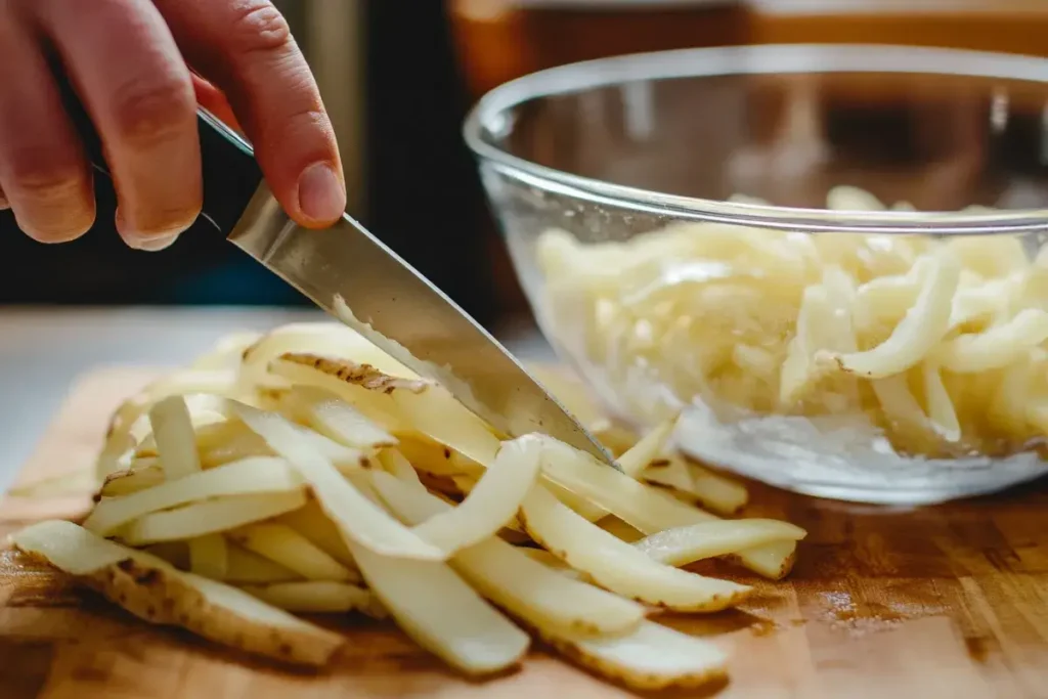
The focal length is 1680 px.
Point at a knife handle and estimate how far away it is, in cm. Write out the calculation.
Location: (215, 158)
Opposite edges: (67, 112), (257, 186)
Size in the image = sqrt((257 - 67)^2 + (186 - 112)^2) = 204 px
Actual size ≈ 4.3 cm
Depth = focal length * actual size / size in the image = 1680 * 4.3 / 204 = 35.4 cm
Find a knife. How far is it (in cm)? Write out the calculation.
Location: (365, 290)
Opposite edges: (59, 80), (617, 466)
Size in the image = sqrt((617 - 59)^2 + (466 - 80)^2) = 678 px
Actual size ≈ 15.2 cm
Depth = focal length * actual size / size in the image = 1680 * 15.2 / 678 = 37.7 cm
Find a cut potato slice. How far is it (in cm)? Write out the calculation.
Location: (178, 597)
Opposite edges: (17, 533), (330, 656)
Size in the image = sqrt((330 - 17)^2 + (656 - 533)^2) = 336 px
Actual size ≈ 6.8 cm
Depth = focal length * actual size / size in the image = 1680 * 6.8 / 336 = 34.0 cm
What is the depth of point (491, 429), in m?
0.388
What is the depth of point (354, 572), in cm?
35.3
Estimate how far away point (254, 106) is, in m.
0.351
